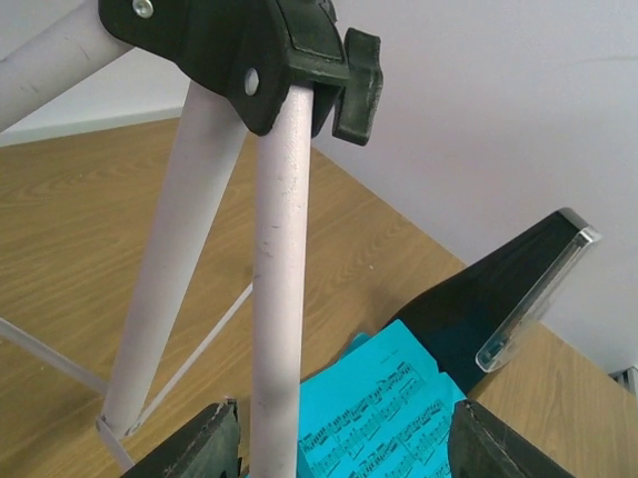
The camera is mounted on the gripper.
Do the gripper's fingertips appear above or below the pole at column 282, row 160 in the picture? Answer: below
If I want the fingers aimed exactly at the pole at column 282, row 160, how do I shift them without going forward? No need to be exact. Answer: left 1 centimetre, up 5 centimetres
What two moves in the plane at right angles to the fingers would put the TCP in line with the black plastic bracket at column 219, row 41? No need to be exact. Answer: left 3 centimetres, up 8 centimetres
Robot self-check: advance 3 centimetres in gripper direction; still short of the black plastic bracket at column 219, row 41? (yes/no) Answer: yes
